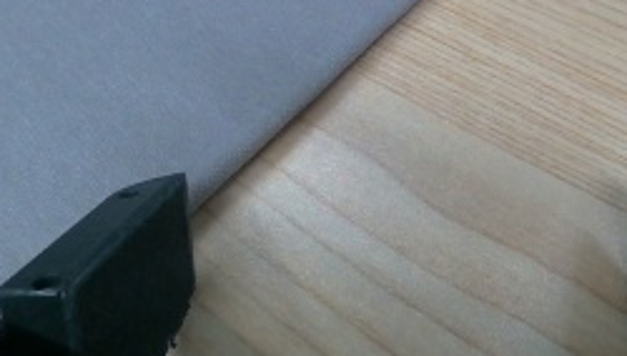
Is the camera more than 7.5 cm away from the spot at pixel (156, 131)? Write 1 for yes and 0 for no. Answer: 1
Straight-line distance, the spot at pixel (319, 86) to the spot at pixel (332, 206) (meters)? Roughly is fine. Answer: 0.03 m.
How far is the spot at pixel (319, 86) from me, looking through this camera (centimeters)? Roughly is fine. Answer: 13 cm.
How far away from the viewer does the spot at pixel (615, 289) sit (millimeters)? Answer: 103 mm.
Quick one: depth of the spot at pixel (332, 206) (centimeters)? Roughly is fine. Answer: 12 cm.
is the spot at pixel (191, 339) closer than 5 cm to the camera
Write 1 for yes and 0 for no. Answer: 0
